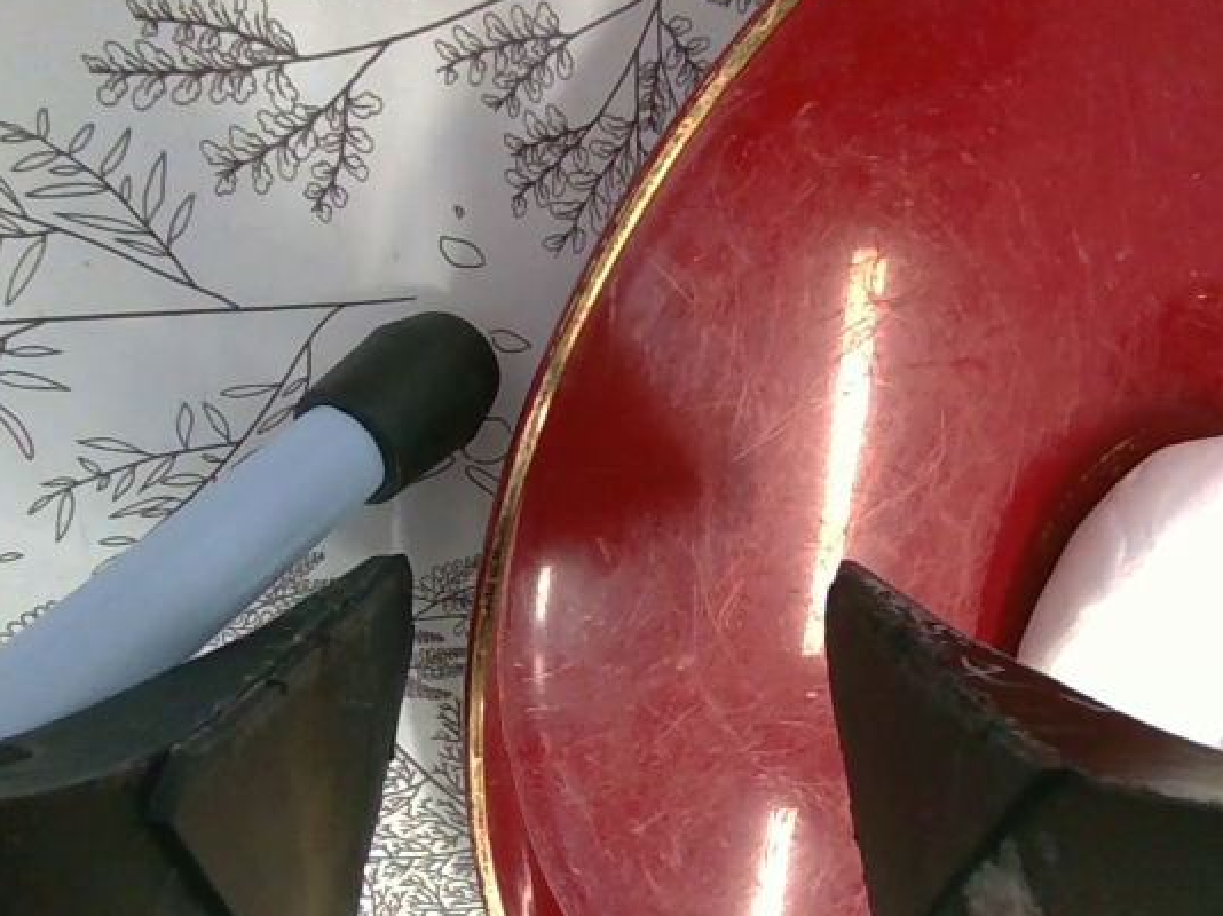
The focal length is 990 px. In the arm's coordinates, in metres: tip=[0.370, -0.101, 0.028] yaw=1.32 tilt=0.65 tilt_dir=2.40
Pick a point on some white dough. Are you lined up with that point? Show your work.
White dough: pixel (1196, 612)
Going straight down, the gripper lands at: (585, 549)
Error right in the image: about 0.125 m
Error up in the image: about -0.027 m
Image right, in the arm's axes = (cos(yaw), sin(yaw)) = (cos(1.32), sin(1.32)) = (0.248, 0.969)
Image up, in the arm's axes = (-sin(yaw), cos(yaw)) = (-0.969, 0.248)
Move = error right * image right + error up * image up = 0.125 * (0.248, 0.969) + (-0.027) * (-0.969, 0.248) = (0.057, 0.114) m
New position = tip + move = (0.370, -0.101) + (0.057, 0.114) = (0.427, 0.013) m
Length of the move = sqrt(0.057^2 + 0.114^2) = 0.127 m
Lined up (within 0.02 m)? 0.127 >= 0.02, so no
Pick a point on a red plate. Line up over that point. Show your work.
Red plate: pixel (1116, 184)
Going straight down, the gripper lands at: (585, 549)
Error right in the image: about 0.098 m
Error up in the image: about 0.056 m
Image right, in the arm's axes = (cos(yaw), sin(yaw)) = (cos(1.32), sin(1.32)) = (0.248, 0.969)
Image up, in the arm's axes = (-sin(yaw), cos(yaw)) = (-0.969, 0.248)
Move = error right * image right + error up * image up = 0.098 * (0.248, 0.969) + 0.056 * (-0.969, 0.248) = (-0.030, 0.109) m
New position = tip + move = (0.370, -0.101) + (-0.030, 0.109) = (0.340, 0.008) m
Length of the move = sqrt((-0.030)^2 + 0.109^2) = 0.113 m
Already lined up (within 0.02 m)? 0.113 >= 0.02, so no
